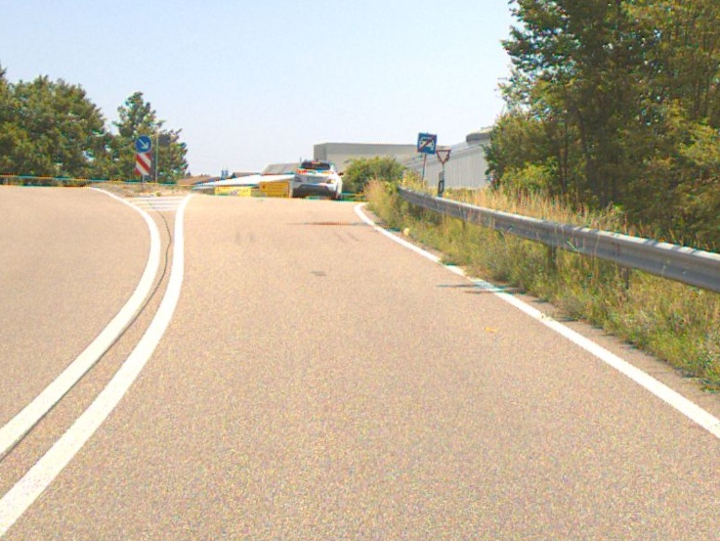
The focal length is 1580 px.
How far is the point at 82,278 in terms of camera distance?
20.9 meters

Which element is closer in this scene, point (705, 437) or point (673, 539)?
point (673, 539)

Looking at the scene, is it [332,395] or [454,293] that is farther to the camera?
[454,293]

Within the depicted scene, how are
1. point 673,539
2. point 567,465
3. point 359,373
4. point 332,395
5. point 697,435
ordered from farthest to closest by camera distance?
point 359,373
point 332,395
point 697,435
point 567,465
point 673,539

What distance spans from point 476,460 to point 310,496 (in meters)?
1.17

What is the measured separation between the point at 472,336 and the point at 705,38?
2006cm

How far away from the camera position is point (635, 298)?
1429 centimetres

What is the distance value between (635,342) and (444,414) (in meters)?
4.07

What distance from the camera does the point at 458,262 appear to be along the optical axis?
2335 centimetres

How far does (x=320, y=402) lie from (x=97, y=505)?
3108mm

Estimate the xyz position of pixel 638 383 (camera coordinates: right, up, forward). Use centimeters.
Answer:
(196, -75, 1103)

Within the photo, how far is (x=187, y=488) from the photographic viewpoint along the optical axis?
7671mm

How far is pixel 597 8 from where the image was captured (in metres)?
35.7

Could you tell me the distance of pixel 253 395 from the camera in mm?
10568

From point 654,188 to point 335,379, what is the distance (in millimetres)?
24794

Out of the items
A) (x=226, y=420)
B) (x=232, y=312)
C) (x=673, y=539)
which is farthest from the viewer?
(x=232, y=312)

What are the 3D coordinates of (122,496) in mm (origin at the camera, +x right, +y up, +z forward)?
(-1090, -988, 7446)

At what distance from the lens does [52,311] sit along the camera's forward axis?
1661cm

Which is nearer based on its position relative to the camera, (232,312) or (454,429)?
(454,429)

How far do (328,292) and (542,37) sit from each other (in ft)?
79.3

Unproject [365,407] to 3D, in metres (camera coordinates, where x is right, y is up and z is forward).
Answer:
(0.04, -0.82, 10.08)

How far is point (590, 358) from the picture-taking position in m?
12.4

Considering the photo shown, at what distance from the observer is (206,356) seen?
41.4ft
